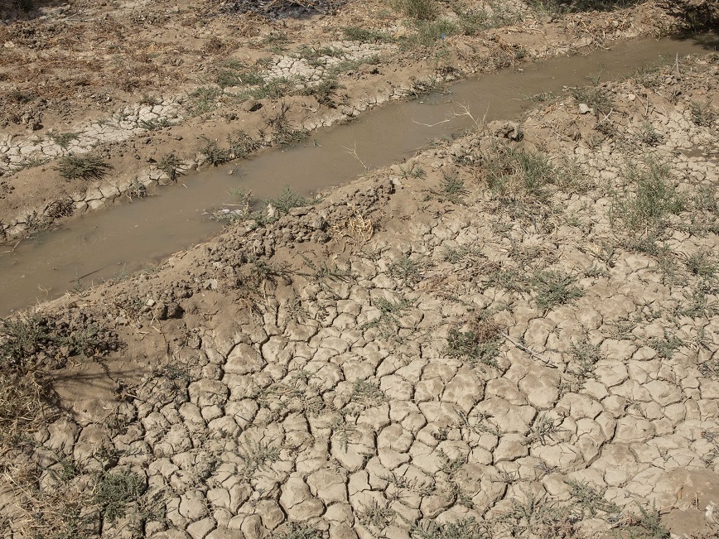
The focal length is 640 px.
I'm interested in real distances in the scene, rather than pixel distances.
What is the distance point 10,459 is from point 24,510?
0.41 m

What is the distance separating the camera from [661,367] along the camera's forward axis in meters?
4.72

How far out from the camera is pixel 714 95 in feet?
26.1

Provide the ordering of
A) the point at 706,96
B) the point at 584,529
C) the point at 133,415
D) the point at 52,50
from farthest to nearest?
the point at 52,50 > the point at 706,96 > the point at 133,415 > the point at 584,529

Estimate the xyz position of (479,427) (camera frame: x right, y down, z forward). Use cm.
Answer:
(83, 109, 439)

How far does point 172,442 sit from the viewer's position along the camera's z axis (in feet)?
14.3

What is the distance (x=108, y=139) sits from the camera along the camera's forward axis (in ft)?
25.9

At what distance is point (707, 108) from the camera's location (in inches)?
308

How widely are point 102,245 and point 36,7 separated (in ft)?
26.2

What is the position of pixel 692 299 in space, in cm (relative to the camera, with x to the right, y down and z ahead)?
(275, 25, 524)

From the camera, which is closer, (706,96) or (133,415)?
(133,415)

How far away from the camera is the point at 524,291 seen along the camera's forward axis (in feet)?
17.7

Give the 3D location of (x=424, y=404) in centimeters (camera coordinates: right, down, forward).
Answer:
(47, 97, 455)

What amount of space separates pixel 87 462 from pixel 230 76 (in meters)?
6.28

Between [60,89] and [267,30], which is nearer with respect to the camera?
[60,89]

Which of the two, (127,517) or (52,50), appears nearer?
(127,517)

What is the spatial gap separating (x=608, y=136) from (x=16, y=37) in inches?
363

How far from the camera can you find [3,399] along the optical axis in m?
4.35

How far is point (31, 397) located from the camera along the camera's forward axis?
443 cm

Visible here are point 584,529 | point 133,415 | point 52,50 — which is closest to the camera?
point 584,529

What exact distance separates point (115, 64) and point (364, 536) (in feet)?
27.0

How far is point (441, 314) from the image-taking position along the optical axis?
524cm

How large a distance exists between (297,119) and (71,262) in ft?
11.1
